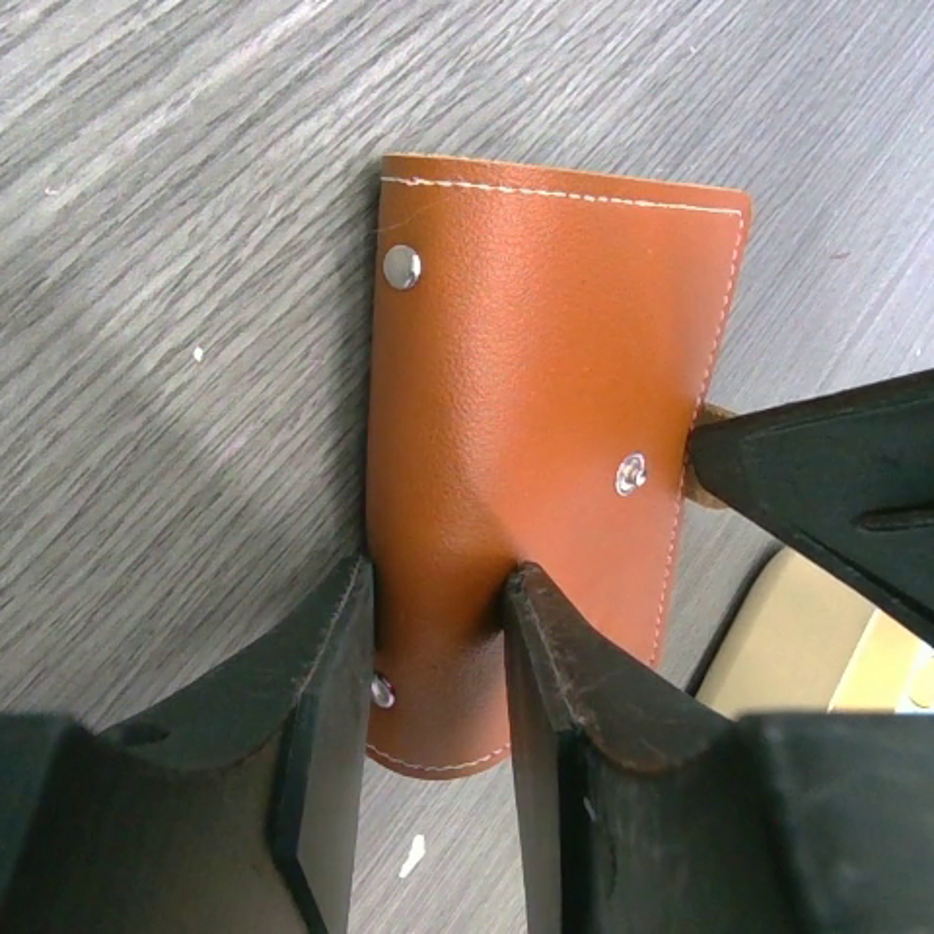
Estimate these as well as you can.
> How far ahead of the fingertips, in the direction they point, is the small round metal stud @ [401, 267] (centimetres)?
About 2.1 centimetres.
> What lateral offset do the fingertips have to make up to be aligned with the small round metal stud @ [401, 267] (centimetres)?
0.4 centimetres to the left.
> Side offset from my fingertips to the brown card holder @ [555, 273] (centimetres)?
1.9 centimetres to the right.
> How much reach is still needed along the approach axis to get level with the brown card holder @ [555, 273] (centimetres)?
About 2.2 centimetres.
